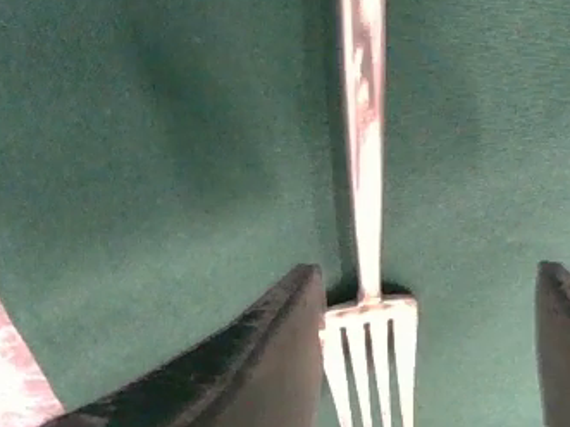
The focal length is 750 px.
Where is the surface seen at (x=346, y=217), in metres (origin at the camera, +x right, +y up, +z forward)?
(0.014, -0.001, 0.167)

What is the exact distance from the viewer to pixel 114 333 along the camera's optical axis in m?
0.177

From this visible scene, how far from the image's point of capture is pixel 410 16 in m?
0.129

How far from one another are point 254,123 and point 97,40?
3.1 centimetres

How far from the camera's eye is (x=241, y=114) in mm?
142

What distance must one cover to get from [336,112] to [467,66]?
2.7cm

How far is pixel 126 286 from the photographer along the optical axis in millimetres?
167

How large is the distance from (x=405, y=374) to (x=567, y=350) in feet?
0.386

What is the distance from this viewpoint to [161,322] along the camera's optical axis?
0.181 meters

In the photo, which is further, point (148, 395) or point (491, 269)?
point (491, 269)

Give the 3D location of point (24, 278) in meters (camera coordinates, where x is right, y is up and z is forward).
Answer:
(-0.049, -0.012, 0.157)

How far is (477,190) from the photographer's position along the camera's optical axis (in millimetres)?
165

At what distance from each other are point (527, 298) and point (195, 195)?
0.327 feet

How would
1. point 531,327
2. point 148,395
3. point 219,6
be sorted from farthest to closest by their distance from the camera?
1. point 531,327
2. point 219,6
3. point 148,395

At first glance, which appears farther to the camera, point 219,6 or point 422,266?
point 422,266

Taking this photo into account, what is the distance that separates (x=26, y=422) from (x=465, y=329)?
0.125 metres

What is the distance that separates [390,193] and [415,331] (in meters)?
0.057

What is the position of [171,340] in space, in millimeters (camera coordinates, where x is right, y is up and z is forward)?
(-26, -30, 187)

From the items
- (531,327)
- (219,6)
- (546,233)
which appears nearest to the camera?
(219,6)

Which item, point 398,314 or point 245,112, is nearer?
point 245,112

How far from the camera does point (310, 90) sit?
139mm

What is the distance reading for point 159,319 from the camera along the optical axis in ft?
0.590

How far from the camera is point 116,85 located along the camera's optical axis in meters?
0.133
